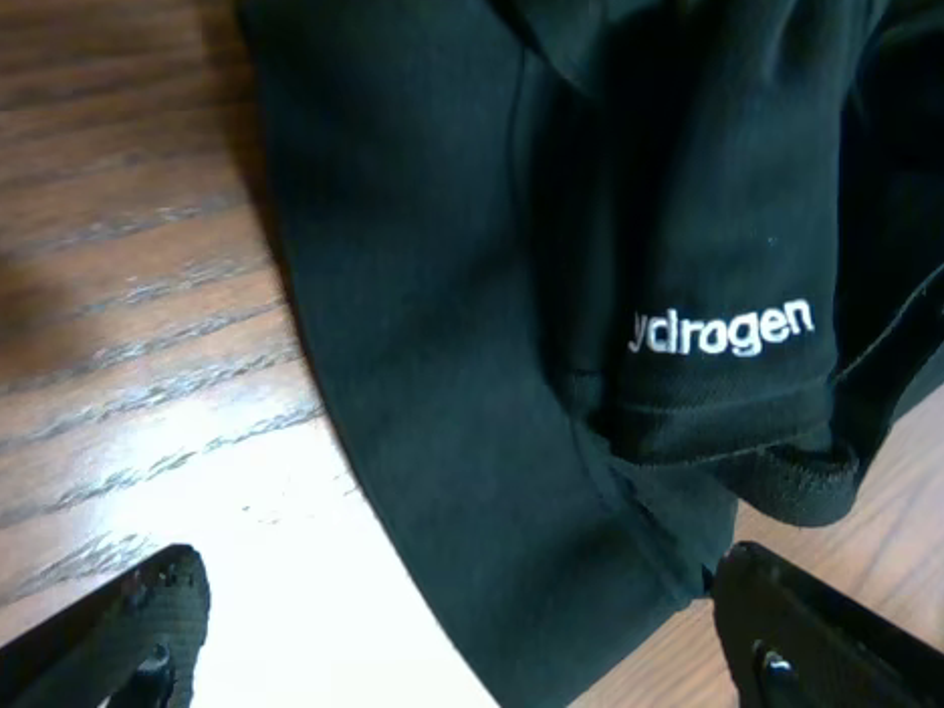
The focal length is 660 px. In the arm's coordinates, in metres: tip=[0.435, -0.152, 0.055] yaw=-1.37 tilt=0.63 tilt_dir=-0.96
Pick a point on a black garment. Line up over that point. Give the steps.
Black garment: pixel (577, 156)
Spot straight below the gripper: (301, 441)
Offset right in the image ≈ 0.063 m
Offset up in the image ≈ 0.064 m
Image right, in the arm's axes = (cos(yaw), sin(yaw)) = (cos(-1.37), sin(-1.37)) = (0.199, -0.980)
Image up, in the arm's axes = (-sin(yaw), cos(yaw)) = (0.980, 0.199)
Move = offset right × image right + offset up × image up = 0.063 × (0.199, -0.980) + 0.064 × (0.980, 0.199) = (0.075, -0.049) m
New position = tip + move = (0.435, -0.152) + (0.075, -0.049) = (0.510, -0.201) m
Distance to move = √(0.075² + (-0.049)²) = 0.090 m
Lined up already (within 0.02 m)? 0.090 ≥ 0.02, so no
